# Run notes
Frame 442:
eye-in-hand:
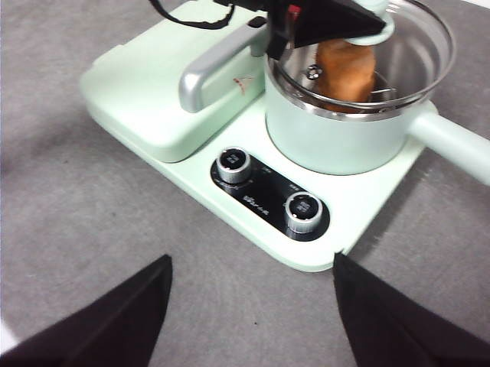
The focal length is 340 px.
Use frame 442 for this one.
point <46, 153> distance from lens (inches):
18.0
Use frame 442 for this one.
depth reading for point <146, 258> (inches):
14.5
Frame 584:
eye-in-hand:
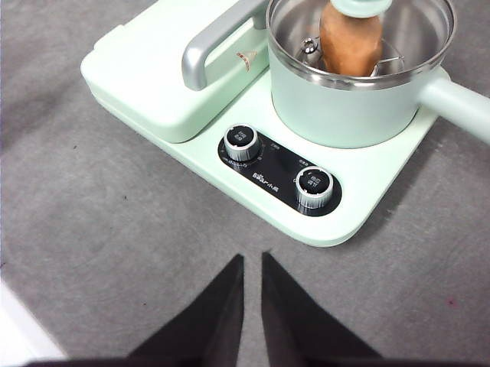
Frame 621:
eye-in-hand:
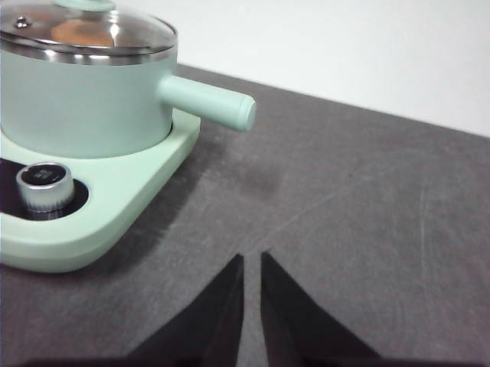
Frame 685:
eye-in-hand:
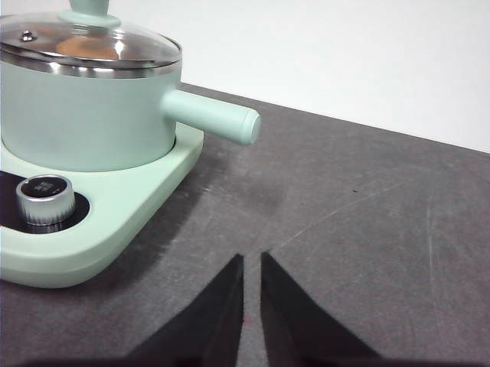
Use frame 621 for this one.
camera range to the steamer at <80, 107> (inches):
10.5
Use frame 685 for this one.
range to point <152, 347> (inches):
2.8
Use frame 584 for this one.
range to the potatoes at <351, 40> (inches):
11.9
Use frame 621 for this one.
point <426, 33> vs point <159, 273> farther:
point <426, 33>
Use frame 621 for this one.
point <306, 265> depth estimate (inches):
12.4
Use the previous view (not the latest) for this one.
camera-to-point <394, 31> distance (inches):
24.5
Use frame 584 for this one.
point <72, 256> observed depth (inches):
14.6
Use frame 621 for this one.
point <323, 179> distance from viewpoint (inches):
17.5
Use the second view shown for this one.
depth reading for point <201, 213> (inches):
15.0
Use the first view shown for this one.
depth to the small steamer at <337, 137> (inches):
11.8
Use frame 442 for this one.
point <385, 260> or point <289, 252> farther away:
point <385, 260>
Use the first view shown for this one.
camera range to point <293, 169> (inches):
14.0
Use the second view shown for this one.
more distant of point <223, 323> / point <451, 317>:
point <451, 317>
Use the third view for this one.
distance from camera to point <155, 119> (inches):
12.4
